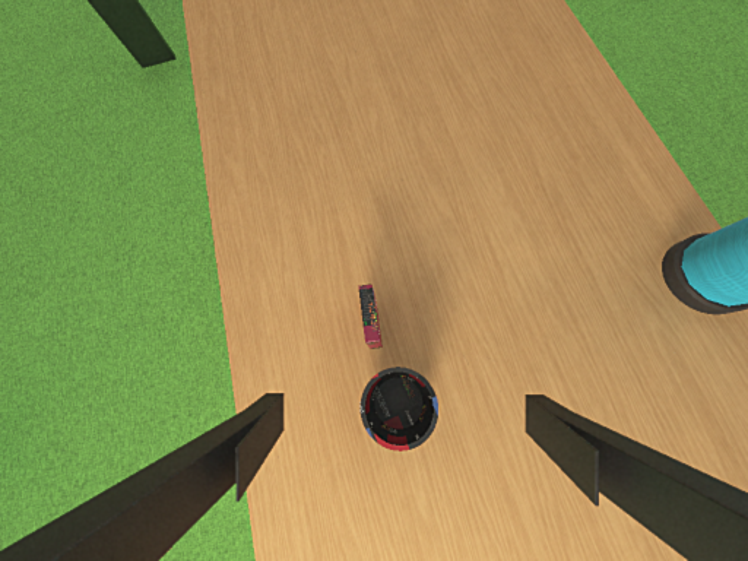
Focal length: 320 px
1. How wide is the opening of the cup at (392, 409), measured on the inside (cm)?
6.0
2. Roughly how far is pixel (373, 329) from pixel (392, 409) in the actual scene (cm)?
9.9
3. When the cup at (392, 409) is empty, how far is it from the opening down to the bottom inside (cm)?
5.8
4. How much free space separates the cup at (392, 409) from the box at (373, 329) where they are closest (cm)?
2.5
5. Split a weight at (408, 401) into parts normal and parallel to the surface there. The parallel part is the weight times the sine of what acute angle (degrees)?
0
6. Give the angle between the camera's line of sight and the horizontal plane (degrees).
72
